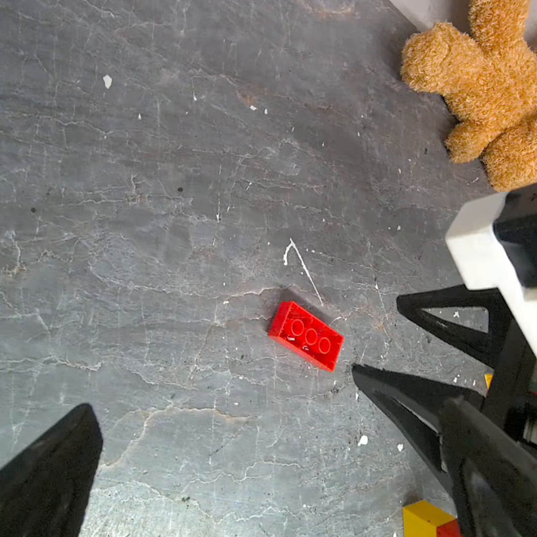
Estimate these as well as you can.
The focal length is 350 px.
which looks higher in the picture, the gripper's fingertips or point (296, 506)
The gripper's fingertips.
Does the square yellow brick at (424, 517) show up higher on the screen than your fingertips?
No.
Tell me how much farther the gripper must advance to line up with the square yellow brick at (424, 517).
11.8 cm.
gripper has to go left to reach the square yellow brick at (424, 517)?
No.
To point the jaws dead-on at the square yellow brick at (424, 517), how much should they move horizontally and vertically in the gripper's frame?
Right by 14.6 cm and down by 29.2 cm.
